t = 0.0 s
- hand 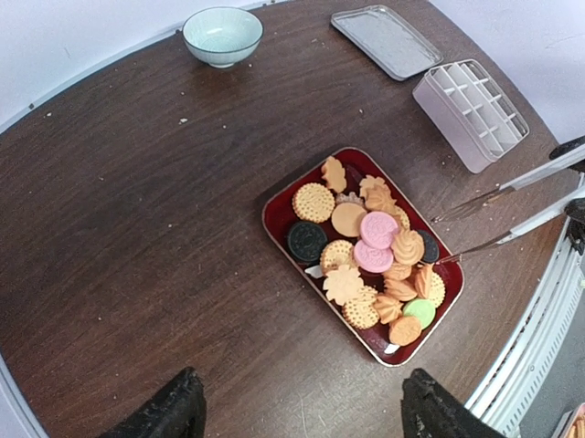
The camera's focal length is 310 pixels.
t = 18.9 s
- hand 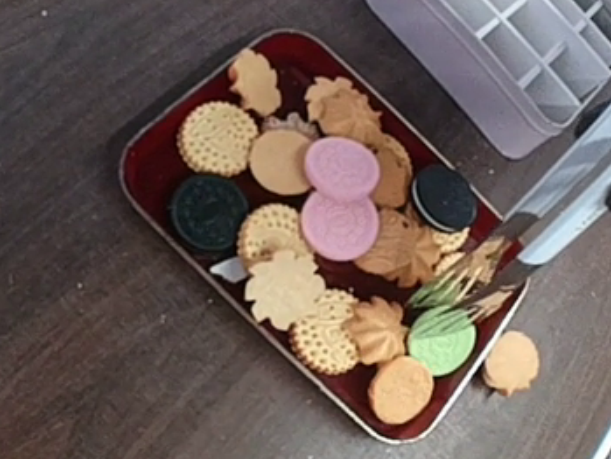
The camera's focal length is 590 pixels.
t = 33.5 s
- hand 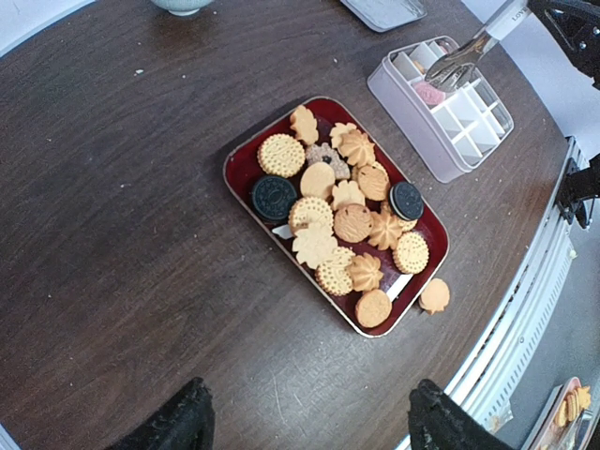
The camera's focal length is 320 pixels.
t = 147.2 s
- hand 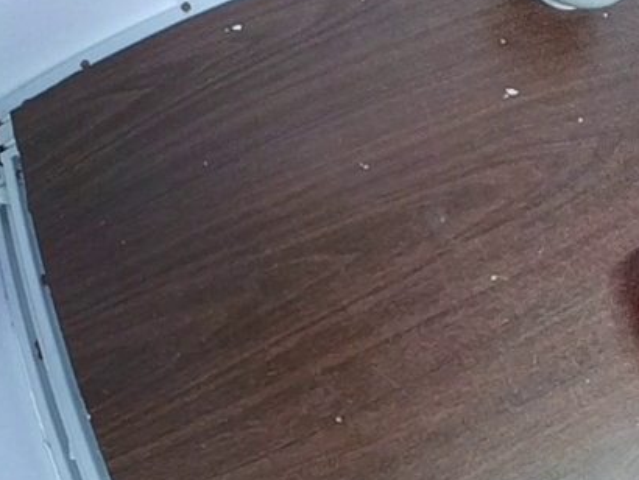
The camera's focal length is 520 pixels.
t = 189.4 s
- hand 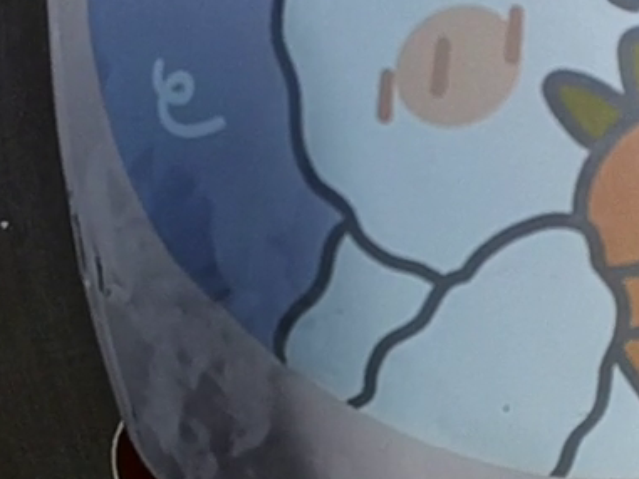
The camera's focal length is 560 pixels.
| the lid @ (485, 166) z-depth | 3 inches |
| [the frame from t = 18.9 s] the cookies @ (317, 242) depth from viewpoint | 13 inches |
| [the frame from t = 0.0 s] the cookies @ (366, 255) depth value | 13 inches |
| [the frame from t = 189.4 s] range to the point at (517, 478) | 3 inches |
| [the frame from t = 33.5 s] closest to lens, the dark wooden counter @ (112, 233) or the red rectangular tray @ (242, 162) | the dark wooden counter |
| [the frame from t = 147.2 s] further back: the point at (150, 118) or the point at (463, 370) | the point at (150, 118) |
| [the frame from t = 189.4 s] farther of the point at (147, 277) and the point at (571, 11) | the point at (147, 277) |
